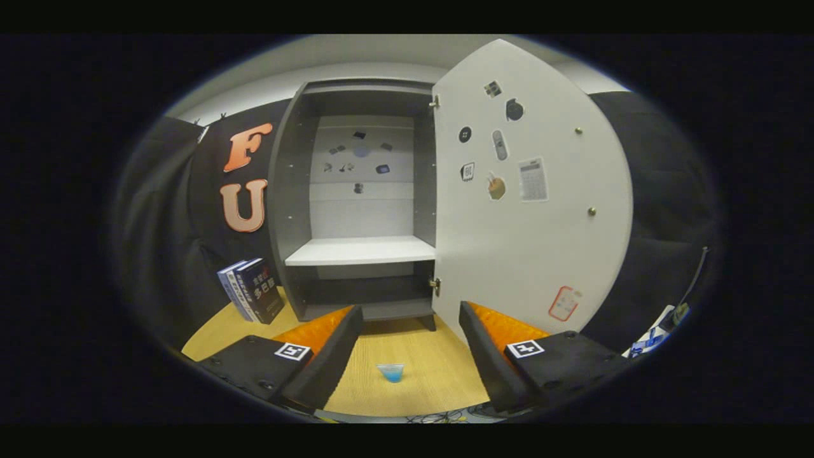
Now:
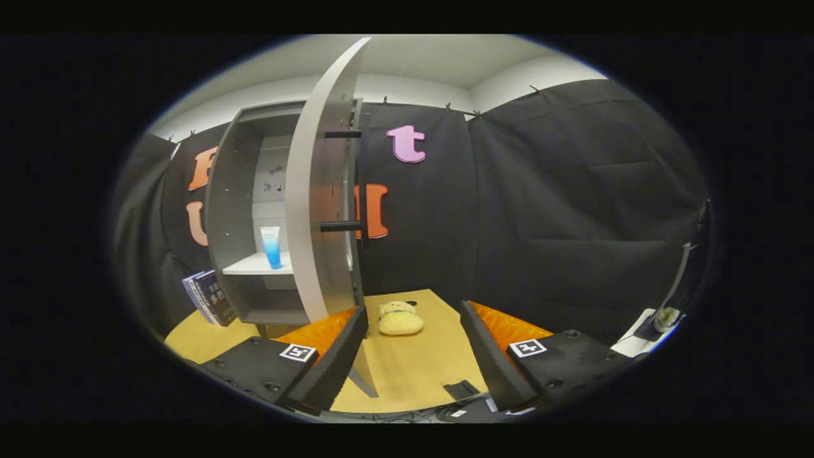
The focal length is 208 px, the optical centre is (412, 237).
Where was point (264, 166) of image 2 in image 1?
[323, 145]
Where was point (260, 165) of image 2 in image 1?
[318, 144]
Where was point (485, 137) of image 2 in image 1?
hidden
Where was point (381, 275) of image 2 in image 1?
hidden
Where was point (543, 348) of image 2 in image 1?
on the gripper
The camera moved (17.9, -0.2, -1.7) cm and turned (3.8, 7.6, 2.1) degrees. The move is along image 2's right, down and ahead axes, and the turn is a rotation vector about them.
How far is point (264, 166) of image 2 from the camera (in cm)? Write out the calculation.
Same point in image 1: (323, 145)
Lens distortion: too large to triangulate
Depth ≈ 64.6 cm
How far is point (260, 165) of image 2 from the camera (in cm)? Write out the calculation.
Same point in image 1: (318, 144)
Lens distortion: too large to triangulate
Depth ≈ 63.8 cm
